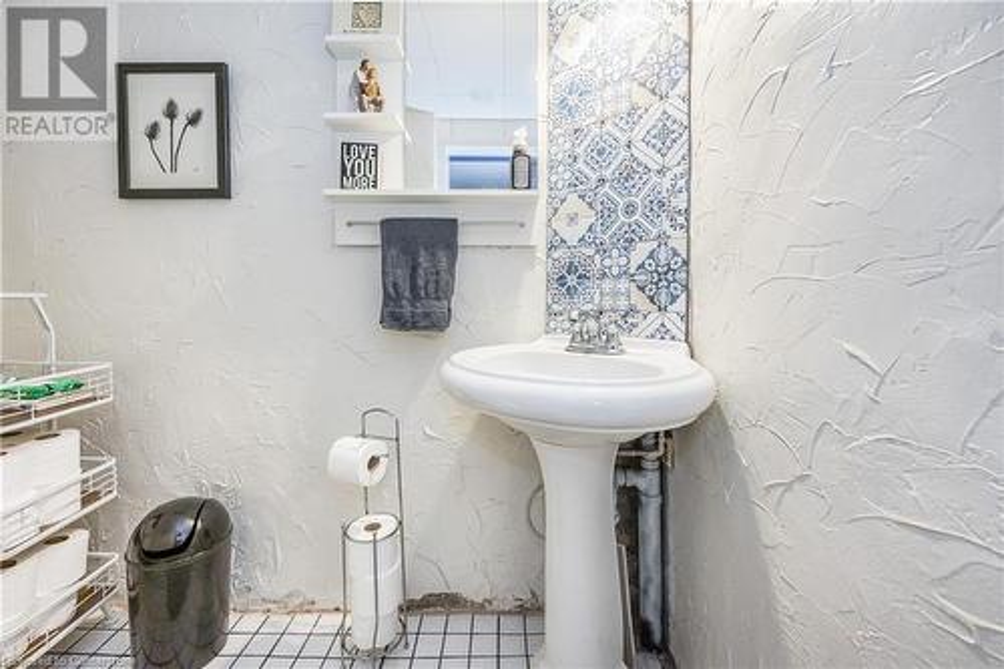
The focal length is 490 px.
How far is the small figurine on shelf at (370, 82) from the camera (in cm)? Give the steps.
Opposite edges: (369, 59), (370, 112)
Actual size ~ 13.5 cm
Size in the image = sqrt((370 - 369)**2 + (112 - 59)**2) = 53 px
Distance = focal length * actual size / size in the image = 490 * 13.5 / 53 = 124.8 cm
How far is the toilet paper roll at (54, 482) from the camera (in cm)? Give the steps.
Opposite edges: (57, 432), (56, 522)
Actual size ~ 20.5 cm
Size in the image = sqrt((57 - 56)**2 + (522 - 432)**2) = 90 px
Distance = focal length * actual size / size in the image = 490 * 20.5 / 90 = 111.6 cm
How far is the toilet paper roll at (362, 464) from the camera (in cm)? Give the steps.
Opposite edges: (326, 461), (389, 461)
Actual size ~ 14.9 cm
Size in the image = 389 - 326 = 63 px
Distance = focal length * actual size / size in the image = 490 * 14.9 / 63 = 115.9 cm
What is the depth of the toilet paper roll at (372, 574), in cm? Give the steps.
Opposite edges: (372, 514), (372, 651)
Actual size ~ 32.2 cm
Size in the image = 651 - 514 = 137 px
Distance = focal length * actual size / size in the image = 490 * 32.2 / 137 = 115.2 cm
